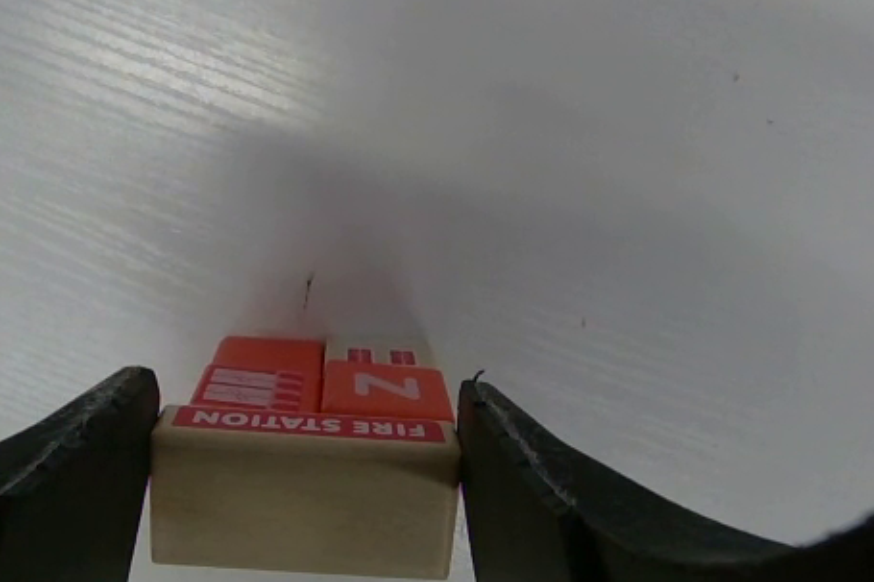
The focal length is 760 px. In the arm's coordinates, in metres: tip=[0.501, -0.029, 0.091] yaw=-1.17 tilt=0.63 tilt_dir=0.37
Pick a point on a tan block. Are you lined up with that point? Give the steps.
Tan block: pixel (262, 492)
Spot straight below the gripper: (305, 393)
Offset right in the image ≈ -0.008 m
Offset up in the image ≈ -0.015 m
Image right, in the arm's axes = (cos(yaw), sin(yaw)) = (cos(-1.17), sin(-1.17)) = (0.390, -0.921)
Image up, in the arm's axes = (-sin(yaw), cos(yaw)) = (0.921, 0.390)
Move = offset right × image right + offset up × image up = -0.008 × (0.390, -0.921) + (-0.015) × (0.921, 0.390) = (-0.017, 0.002) m
Goal = tip + move = (0.501, -0.029) + (-0.017, 0.002) = (0.484, -0.027) m
Length of the move = √((-0.017)² + 0.002²) = 0.017 m
Lined up (within 0.02 m)? 0.017 < 0.02, so yes
